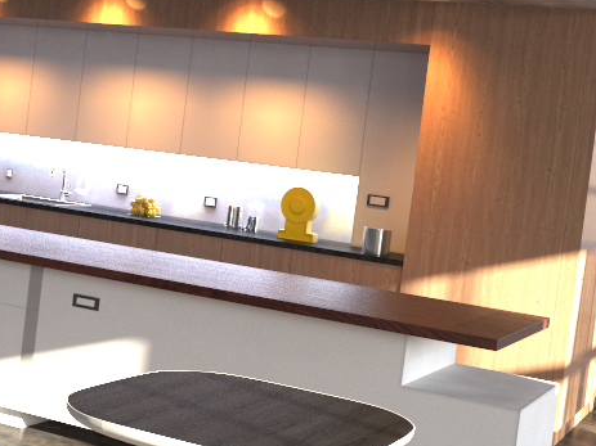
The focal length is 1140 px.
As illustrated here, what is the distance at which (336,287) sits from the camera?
242 inches

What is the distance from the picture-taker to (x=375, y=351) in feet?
17.2

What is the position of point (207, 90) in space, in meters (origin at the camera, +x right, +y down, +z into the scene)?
(-0.68, -1.00, 8.56)

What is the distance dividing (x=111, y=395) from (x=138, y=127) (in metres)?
5.95

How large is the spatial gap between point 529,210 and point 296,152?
1915 mm

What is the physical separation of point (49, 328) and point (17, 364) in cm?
29

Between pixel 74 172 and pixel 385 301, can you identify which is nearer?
pixel 385 301

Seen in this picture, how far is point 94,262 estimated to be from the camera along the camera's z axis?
231 inches

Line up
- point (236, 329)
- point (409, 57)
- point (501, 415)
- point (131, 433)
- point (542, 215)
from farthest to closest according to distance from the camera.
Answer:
point (409, 57) > point (542, 215) > point (236, 329) > point (501, 415) > point (131, 433)

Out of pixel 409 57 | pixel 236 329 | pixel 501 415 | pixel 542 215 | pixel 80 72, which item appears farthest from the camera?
pixel 80 72

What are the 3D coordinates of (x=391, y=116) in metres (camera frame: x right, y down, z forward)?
(0.65, -0.75, 8.00)

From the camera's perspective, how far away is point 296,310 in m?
5.27

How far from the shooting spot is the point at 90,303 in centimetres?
585

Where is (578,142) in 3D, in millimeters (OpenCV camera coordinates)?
(1678, -489, 6960)

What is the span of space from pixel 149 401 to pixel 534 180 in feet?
14.8

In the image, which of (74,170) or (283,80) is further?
(74,170)

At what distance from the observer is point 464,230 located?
7235 mm

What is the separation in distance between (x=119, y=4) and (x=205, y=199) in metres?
1.65

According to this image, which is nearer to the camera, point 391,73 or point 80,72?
point 391,73

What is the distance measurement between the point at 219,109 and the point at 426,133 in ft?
6.13

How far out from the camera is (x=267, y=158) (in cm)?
837

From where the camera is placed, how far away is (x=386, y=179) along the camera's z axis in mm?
8018

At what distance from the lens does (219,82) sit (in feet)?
28.0
